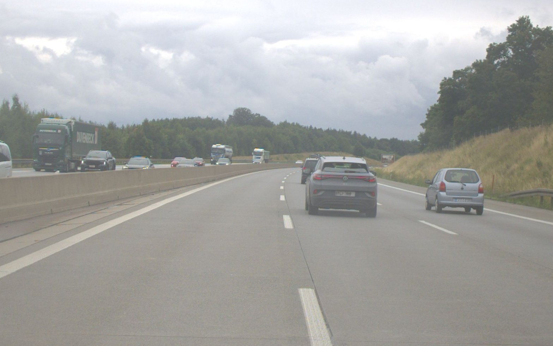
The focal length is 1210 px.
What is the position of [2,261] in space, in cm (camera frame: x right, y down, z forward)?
(-373, 119, 1635)

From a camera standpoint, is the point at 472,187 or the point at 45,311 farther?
the point at 472,187

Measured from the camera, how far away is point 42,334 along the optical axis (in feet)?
33.0

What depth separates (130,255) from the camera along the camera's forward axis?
698 inches

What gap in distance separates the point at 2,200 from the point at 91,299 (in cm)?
1292

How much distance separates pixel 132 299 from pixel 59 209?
1740cm

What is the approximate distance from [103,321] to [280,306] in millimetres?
2123

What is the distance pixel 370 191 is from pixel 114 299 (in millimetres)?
18239

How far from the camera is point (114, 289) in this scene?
44.0ft

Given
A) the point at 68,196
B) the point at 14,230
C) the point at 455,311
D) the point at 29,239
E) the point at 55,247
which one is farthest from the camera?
the point at 68,196

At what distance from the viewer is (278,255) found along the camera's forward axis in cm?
1842

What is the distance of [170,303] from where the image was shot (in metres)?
12.3

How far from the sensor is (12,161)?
1510 inches

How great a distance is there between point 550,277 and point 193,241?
6.82 m

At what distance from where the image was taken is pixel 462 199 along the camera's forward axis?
3641cm

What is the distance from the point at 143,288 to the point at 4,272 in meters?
2.31

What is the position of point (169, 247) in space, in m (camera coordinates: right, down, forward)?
(-1.71, 1.18, 19.35)

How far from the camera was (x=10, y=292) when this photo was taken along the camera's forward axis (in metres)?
12.9

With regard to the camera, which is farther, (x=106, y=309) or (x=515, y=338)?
(x=106, y=309)

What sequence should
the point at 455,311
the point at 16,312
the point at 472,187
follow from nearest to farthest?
the point at 16,312 < the point at 455,311 < the point at 472,187

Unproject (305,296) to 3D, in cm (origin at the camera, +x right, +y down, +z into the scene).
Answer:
(32, 134, 1316)

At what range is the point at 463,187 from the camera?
36.5 meters

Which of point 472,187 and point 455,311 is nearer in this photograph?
point 455,311
